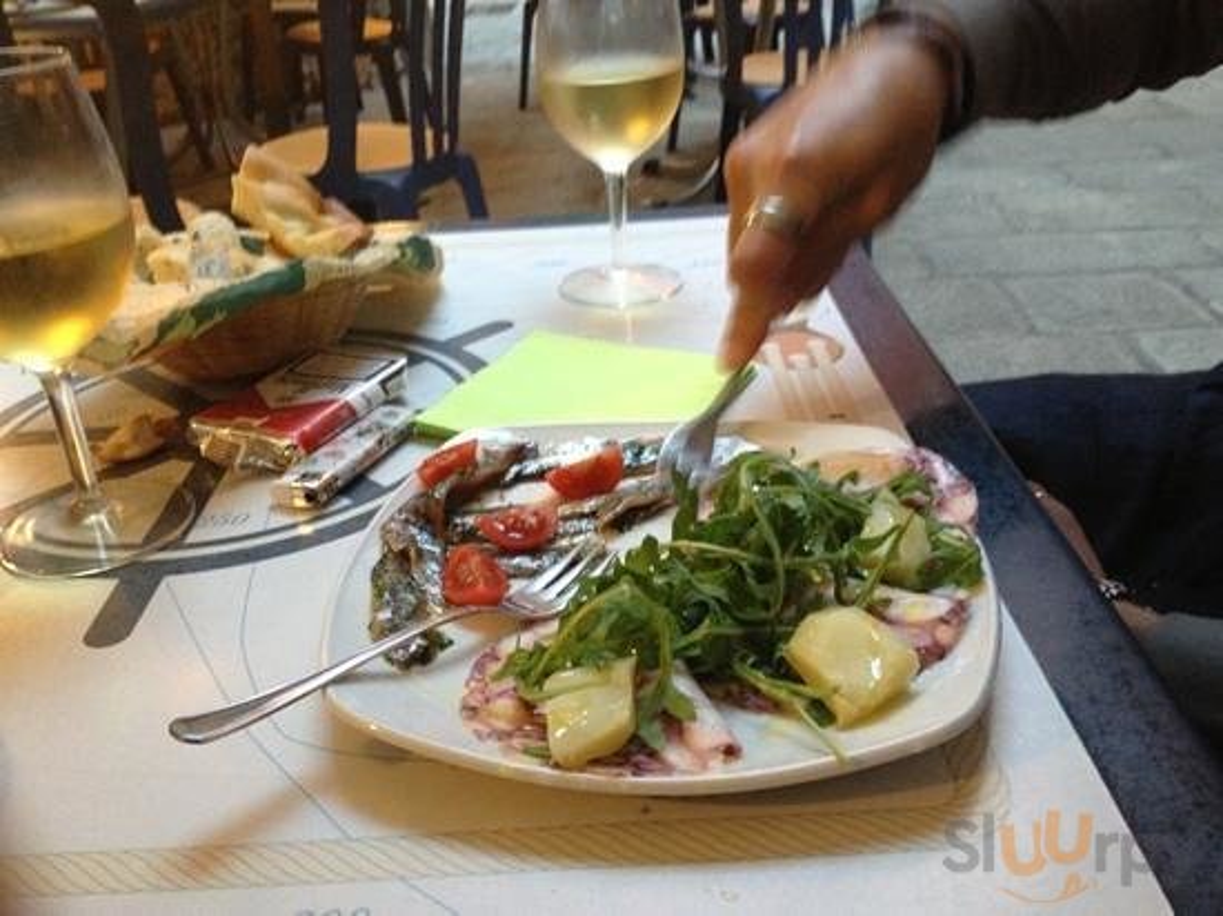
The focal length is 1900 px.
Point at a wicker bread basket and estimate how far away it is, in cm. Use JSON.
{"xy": [270, 334], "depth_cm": 101.5}
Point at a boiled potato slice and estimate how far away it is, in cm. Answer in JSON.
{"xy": [850, 661], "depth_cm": 71.1}
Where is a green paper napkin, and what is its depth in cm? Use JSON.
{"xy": [577, 385], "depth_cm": 101.8}
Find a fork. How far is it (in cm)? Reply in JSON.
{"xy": [516, 605], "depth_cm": 77.6}
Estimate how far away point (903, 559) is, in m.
0.77
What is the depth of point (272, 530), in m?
0.89
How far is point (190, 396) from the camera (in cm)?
103.8
